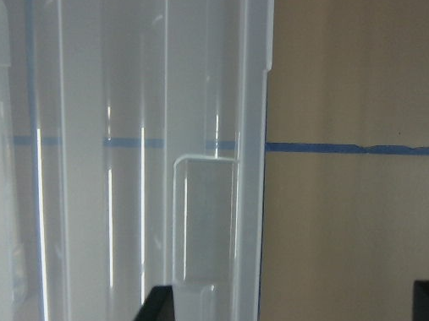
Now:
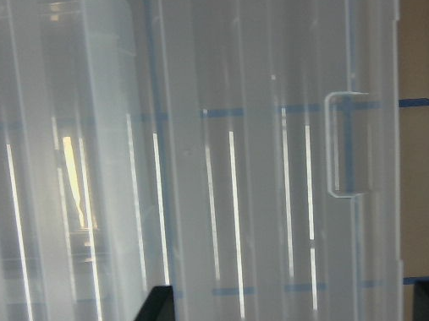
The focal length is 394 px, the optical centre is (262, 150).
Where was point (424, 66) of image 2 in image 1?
[355, 107]
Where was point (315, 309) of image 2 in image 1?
out of view
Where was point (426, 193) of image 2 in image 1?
[347, 252]
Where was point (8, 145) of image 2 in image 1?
out of view
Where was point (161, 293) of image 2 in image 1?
on the gripper
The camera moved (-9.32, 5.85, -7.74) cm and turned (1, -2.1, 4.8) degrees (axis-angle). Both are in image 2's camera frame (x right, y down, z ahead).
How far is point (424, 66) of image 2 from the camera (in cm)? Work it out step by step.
Same point in image 1: (355, 107)
Lens distortion: small
Without the rotation = (355, 107) rotated by (-1, 2.1, -4.8) degrees = (366, 105)
Shift in x = 366 − 424 = -58 px
Pixels from centre = 366 − 262 = 104 px
Depth = (focal length × move right − pixels from centre × move ahead) ÷ shift = (394 × (-9.32) − 104 × (-7.74)) ÷ (-58) = (-3672.08 − (-804.96)) ÷ (-58) = -2867.12 ÷ (-58) = 49.4 cm
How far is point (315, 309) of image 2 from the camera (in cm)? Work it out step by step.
Same point in image 1: out of view, so can't triangulate
Depth by eye ≈ 53.8 cm
